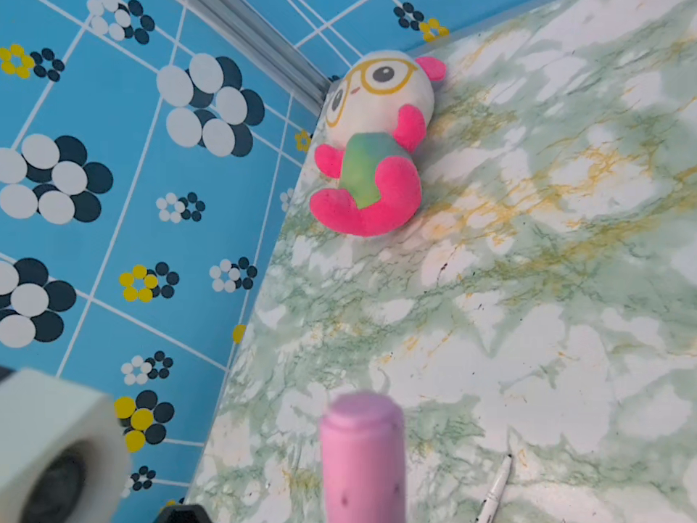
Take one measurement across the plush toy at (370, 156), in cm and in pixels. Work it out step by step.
Real span ≈ 18.0 cm
Edges: (356, 235), (391, 51)
Apparent span = √((391 − 356)² + (235 − 51)²) = 187 px
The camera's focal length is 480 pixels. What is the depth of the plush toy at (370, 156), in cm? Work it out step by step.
Depth = focal length × real span ÷ apparent span = 480 × 18.0 ÷ 187 = 46.2 cm
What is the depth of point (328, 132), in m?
0.518
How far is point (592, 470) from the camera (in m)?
0.300
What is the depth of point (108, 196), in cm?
60.2
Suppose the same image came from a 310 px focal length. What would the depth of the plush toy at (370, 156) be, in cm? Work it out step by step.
Depth = focal length × real span ÷ apparent span = 310 × 18.0 ÷ 187 = 29.8 cm
